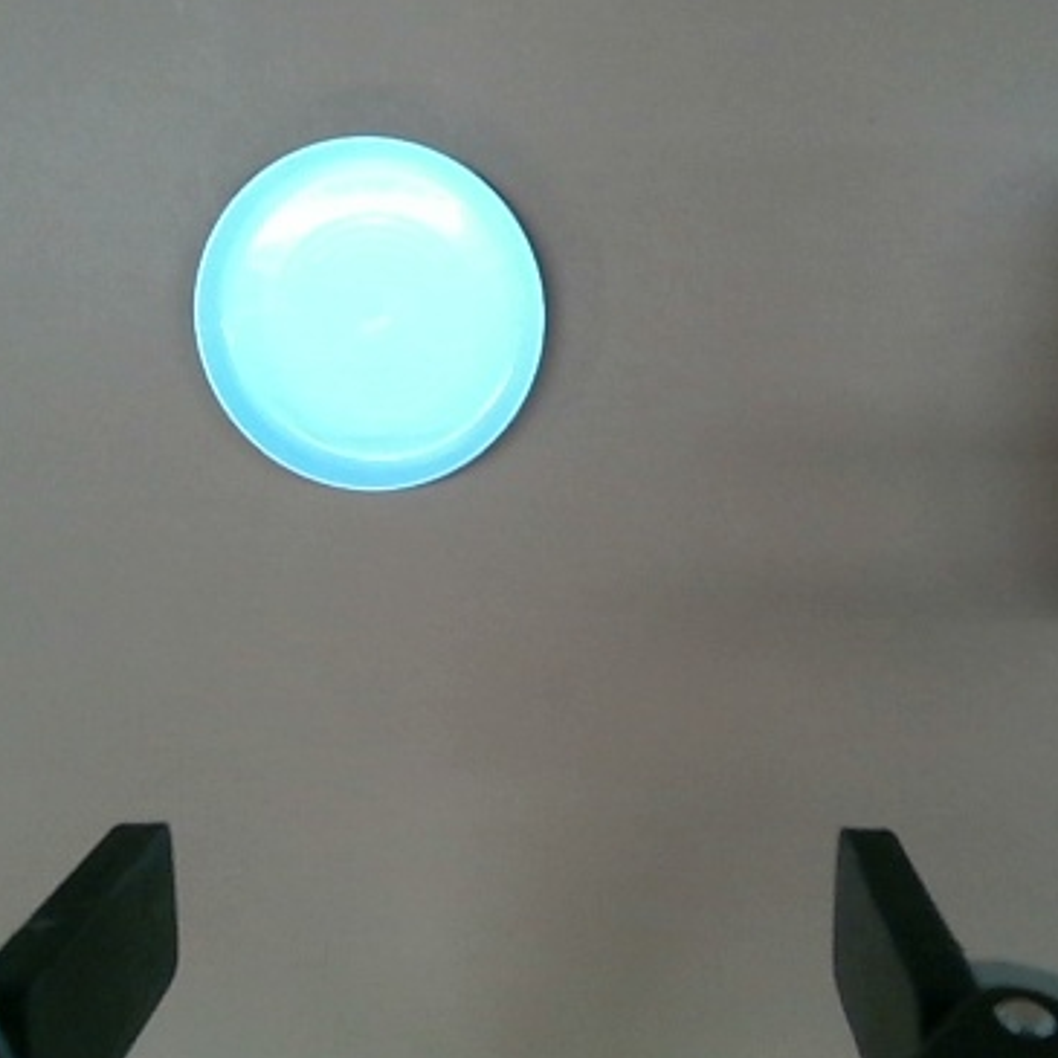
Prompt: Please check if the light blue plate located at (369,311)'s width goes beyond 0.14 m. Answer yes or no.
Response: Yes

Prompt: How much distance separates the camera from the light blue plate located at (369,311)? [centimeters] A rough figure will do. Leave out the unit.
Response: 60

